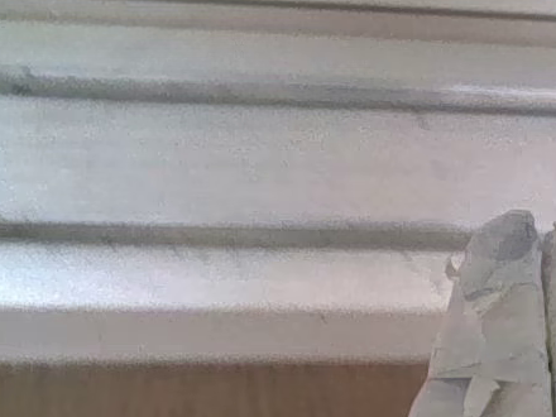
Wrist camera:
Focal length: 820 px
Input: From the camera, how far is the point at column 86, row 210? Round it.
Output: Somewhere near 0.24 metres.
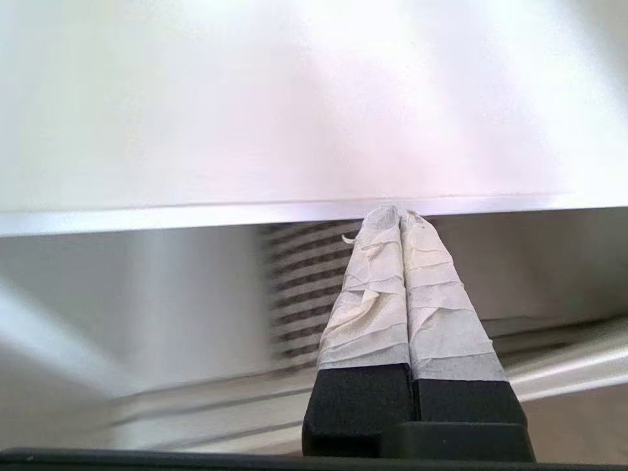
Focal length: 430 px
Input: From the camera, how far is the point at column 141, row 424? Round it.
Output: Somewhere near 0.54 metres.
